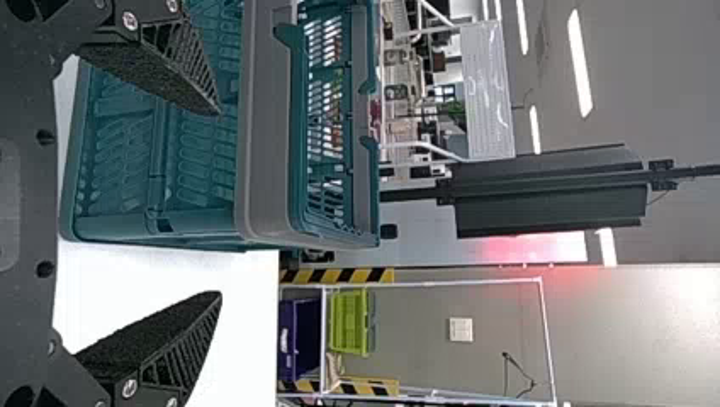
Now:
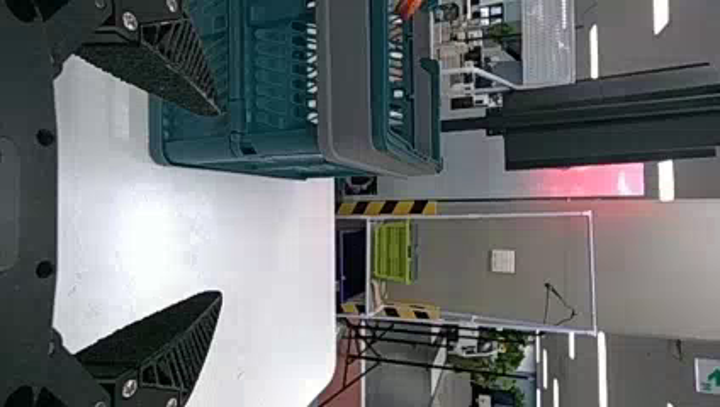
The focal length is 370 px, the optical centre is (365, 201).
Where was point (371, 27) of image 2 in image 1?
[290, 112]
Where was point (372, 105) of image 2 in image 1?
[289, 184]
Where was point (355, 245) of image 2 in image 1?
[310, 315]
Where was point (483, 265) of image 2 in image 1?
[441, 334]
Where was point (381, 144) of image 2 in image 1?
[297, 224]
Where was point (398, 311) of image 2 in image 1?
[355, 387]
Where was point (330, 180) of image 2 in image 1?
[273, 252]
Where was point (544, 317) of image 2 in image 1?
[504, 389]
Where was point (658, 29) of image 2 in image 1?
[584, 113]
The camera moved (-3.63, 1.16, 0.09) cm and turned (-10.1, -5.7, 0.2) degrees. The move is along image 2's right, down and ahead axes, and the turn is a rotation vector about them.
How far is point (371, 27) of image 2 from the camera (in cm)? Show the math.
In image 1: (290, 112)
Lens distortion: small
Without the rotation = (290, 112) rotated by (10.1, 5.7, -0.2) degrees = (324, 41)
Disparity in x = 324 - 371 = -47 px
Pixels from centre = 324 - 365 = -41 px
Depth = (focal length * move right - pixels from centre * move ahead) / disparity = (370 * (-3.63) - (-41) * 0.09) / (-47) = (-1343.1 - (-3.69)) / (-47) = -1339.41 / (-47) = 28.5 cm
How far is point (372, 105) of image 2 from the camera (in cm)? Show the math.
In image 1: (289, 184)
Lens distortion: small
Without the rotation = (289, 184) rotated by (10.1, 5.7, -0.2) degrees = (325, 118)
Disparity in x = 325 - 372 = -47 px
Pixels from centre = 325 - 365 = -40 px
Depth = (focal length * move right - pixels from centre * move ahead) / disparity = (370 * (-3.63) - (-40) * 0.09) / (-47) = (-1343.1 - (-3.6)) / (-47) = -1339.5 / (-47) = 28.5 cm
